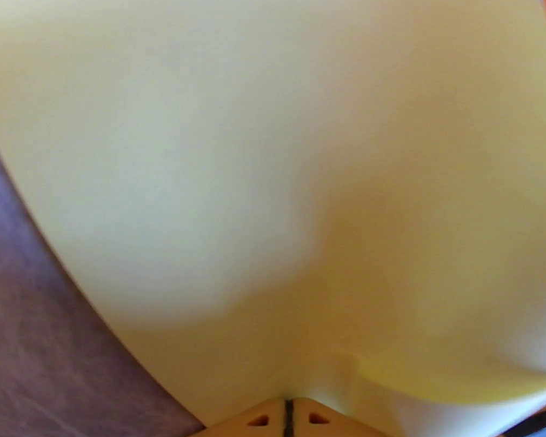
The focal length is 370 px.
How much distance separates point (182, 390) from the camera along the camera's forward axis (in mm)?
64

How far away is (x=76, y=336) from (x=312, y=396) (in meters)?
0.055

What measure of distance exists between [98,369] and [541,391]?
0.331 feet

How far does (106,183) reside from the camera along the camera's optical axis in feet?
0.143

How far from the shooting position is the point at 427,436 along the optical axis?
6.3cm

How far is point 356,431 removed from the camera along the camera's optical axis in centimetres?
6.9

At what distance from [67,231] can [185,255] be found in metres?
0.018

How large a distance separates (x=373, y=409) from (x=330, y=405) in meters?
0.011

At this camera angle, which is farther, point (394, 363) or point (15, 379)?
point (394, 363)

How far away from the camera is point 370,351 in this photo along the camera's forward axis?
0.233 feet

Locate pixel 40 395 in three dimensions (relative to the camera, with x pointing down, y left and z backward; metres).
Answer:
(0.028, 0.037, -0.043)

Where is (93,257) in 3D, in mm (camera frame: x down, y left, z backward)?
(5, 25, -46)

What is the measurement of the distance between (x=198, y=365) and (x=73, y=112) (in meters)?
0.049

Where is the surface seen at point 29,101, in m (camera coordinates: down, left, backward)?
(-0.014, 0.029, -0.034)

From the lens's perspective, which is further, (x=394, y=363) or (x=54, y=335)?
(x=394, y=363)

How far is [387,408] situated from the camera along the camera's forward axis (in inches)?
2.68

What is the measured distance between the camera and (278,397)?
76 mm

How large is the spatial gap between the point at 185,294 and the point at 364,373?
4.3 cm

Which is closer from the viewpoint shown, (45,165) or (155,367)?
(45,165)

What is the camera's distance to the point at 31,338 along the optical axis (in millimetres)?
41

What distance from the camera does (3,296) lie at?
0.037 metres
